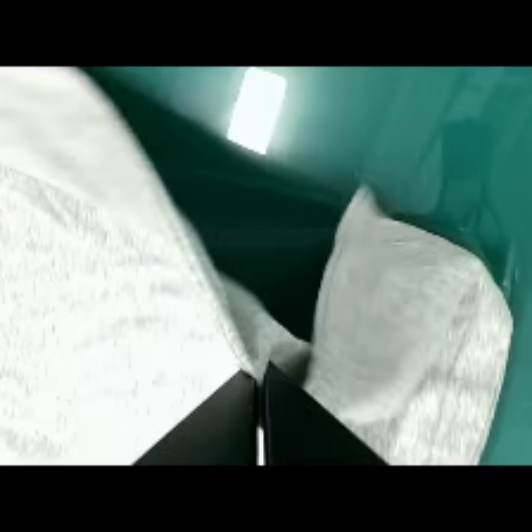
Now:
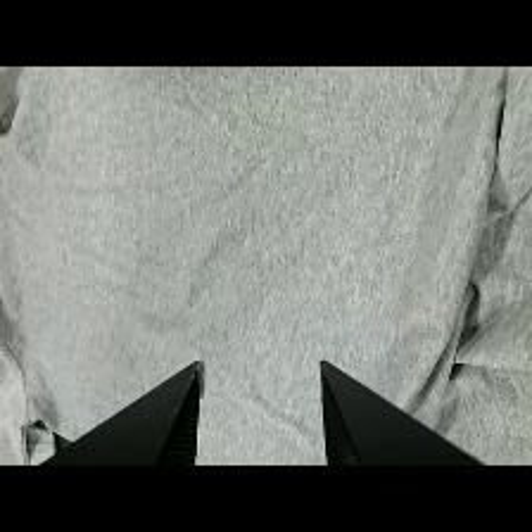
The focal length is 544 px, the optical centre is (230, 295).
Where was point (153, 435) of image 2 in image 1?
on the gripper
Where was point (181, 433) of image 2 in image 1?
on the gripper
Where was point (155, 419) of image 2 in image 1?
on the gripper
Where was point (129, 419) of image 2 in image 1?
on the gripper
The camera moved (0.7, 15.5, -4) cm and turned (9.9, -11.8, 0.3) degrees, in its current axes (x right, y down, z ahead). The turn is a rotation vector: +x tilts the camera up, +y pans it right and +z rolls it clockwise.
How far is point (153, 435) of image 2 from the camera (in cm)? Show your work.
Same point in image 1: it moves with the camera, so can't triangulate
Depth ≈ 11.8 cm
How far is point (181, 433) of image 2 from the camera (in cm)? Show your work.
Same point in image 1: it moves with the camera, so can't triangulate
Depth ≈ 14.0 cm
